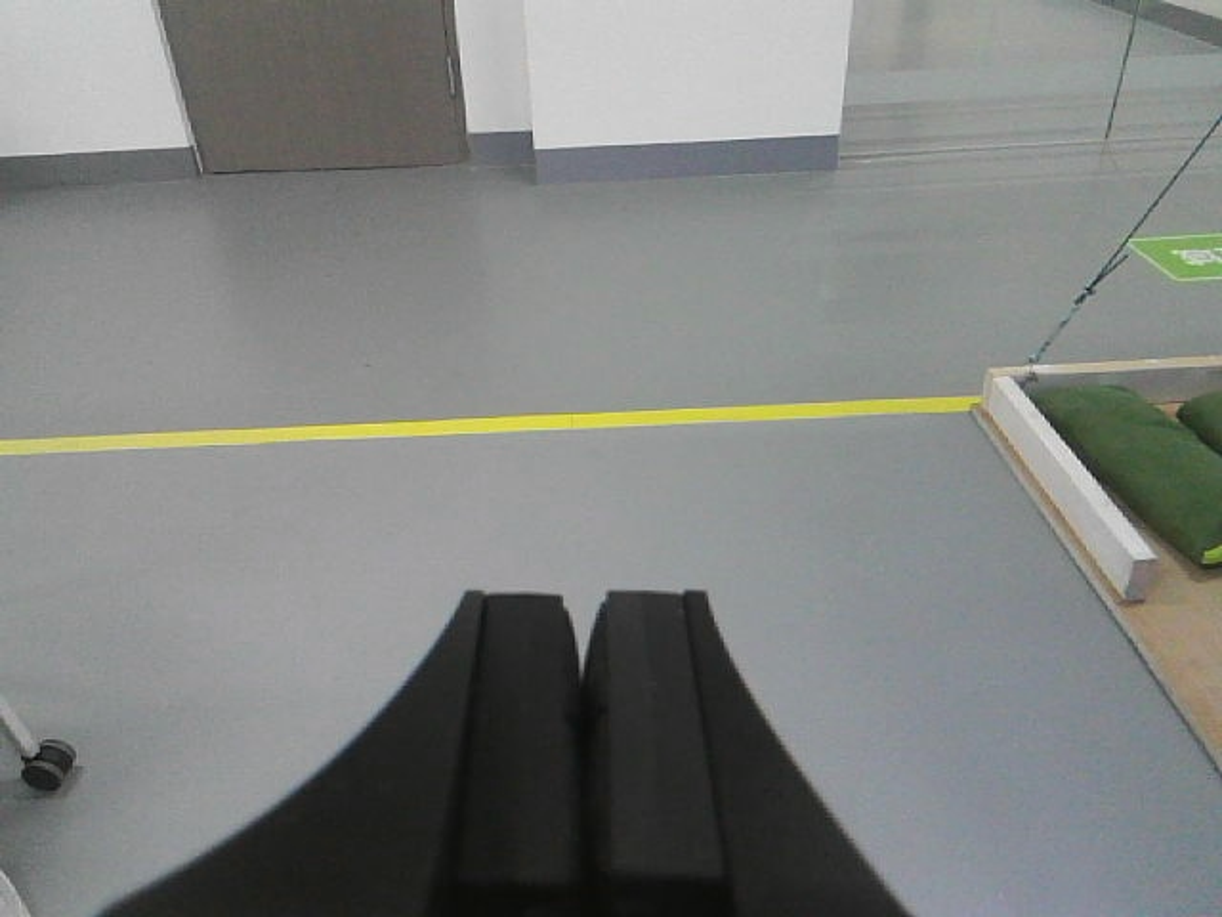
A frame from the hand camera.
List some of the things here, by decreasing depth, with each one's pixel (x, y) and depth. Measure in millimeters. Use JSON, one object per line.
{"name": "gray door", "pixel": [266, 85], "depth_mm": 3118}
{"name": "green sandbag", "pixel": [1203, 413], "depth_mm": 1605}
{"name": "green sandbag", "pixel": [1152, 461], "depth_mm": 1457}
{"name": "wooden platform", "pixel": [1169, 606], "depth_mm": 1302}
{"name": "black caster wheel", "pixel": [48, 768], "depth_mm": 1140}

